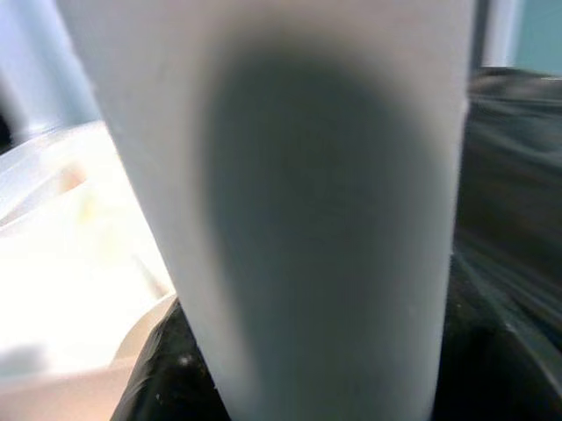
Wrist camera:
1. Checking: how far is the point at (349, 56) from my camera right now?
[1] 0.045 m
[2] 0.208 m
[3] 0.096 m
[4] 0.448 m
[1] 0.045 m
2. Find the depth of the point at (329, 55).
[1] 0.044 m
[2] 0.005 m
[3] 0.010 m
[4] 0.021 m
[1] 0.044 m
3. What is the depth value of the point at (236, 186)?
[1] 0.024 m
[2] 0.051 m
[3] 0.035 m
[2] 0.051 m
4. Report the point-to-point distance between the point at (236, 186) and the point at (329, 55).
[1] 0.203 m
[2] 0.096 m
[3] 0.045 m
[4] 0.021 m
[4] 0.021 m
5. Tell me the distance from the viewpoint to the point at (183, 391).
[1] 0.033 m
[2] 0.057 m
[2] 0.057 m
